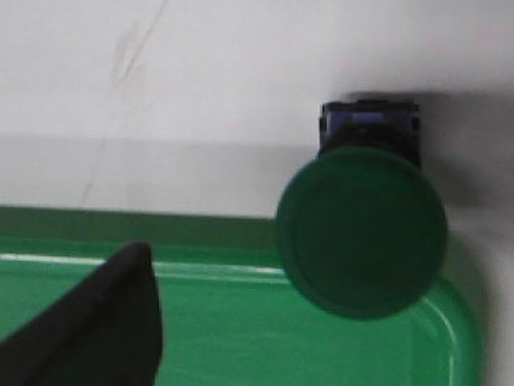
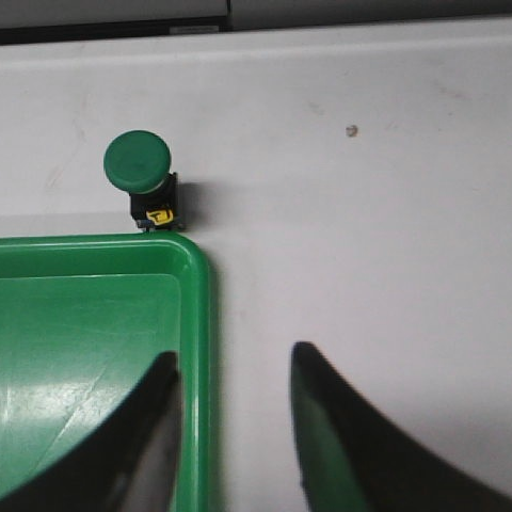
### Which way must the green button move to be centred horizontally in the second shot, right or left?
right

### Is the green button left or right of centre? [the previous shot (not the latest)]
right

